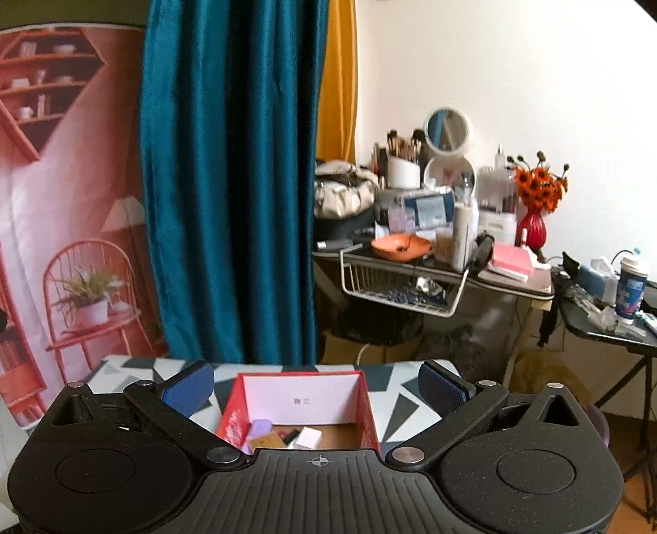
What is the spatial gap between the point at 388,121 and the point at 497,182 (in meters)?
0.702

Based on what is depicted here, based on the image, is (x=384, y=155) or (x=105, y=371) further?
(x=384, y=155)

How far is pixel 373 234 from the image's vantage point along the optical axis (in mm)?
970

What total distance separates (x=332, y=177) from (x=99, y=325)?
1.013 meters

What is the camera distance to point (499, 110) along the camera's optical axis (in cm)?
121.1

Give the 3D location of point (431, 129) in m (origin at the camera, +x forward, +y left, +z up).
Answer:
(1.193, -0.441, 0.585)

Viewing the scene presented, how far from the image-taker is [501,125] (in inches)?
48.22

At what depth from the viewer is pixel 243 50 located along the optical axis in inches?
24.28

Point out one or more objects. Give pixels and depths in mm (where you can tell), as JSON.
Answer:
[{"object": "black side table", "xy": [587, 327]}, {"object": "teal curtain", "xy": [230, 184], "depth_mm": 674}, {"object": "patterned table", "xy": [398, 410], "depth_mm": 608}, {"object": "white block", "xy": [307, 437], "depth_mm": 498}, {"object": "red cardboard box", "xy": [365, 405], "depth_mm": 477}, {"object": "wire basket", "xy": [398, 290]}]

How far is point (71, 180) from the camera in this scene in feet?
2.634

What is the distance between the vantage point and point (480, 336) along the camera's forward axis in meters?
1.305

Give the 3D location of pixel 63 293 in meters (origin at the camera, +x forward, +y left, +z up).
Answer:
(0.813, 0.938, -0.080)

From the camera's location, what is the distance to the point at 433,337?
1.325m

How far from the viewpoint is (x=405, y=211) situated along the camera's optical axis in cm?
97.5

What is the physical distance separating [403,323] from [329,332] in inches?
11.84

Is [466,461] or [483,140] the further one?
[483,140]

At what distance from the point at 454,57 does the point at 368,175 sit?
0.923m

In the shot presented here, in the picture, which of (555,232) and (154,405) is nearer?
(154,405)
